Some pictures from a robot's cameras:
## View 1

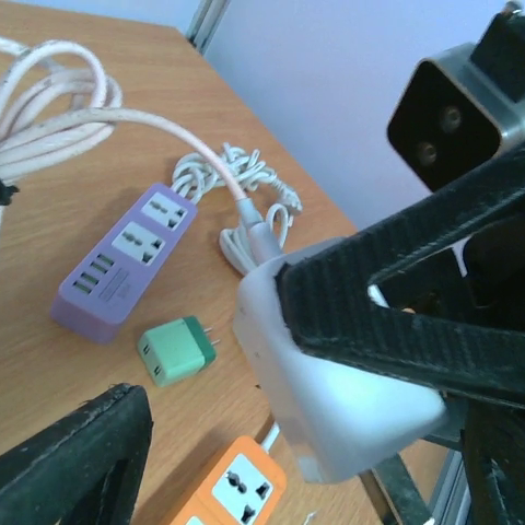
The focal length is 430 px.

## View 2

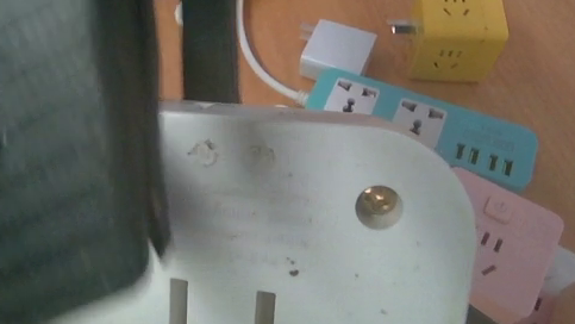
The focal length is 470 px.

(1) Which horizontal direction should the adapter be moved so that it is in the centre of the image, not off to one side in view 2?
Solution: Left.
